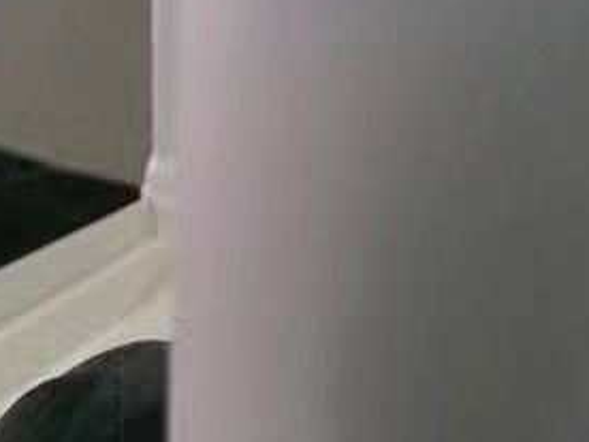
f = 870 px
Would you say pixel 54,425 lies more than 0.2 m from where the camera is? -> No.
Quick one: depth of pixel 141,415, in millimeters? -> 75 mm.
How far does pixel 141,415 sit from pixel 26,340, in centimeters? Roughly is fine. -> 45 cm.
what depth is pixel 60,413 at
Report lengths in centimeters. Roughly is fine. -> 7 cm.
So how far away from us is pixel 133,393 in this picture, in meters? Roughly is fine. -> 0.08 m.
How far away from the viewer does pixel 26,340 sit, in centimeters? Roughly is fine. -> 50 cm.
